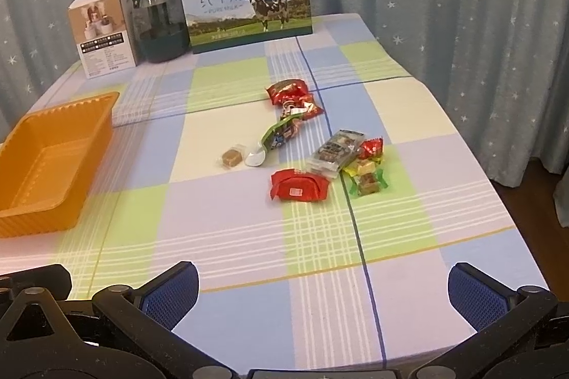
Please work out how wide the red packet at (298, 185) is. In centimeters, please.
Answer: 3.4 centimeters
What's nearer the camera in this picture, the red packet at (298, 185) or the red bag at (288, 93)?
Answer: the red packet
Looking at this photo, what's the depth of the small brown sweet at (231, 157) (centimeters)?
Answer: 48.2 centimeters
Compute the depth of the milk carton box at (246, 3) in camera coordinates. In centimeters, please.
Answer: 74.7 centimeters
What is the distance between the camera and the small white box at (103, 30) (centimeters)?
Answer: 70.6 centimeters
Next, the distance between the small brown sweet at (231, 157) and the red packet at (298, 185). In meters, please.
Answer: 0.115 meters
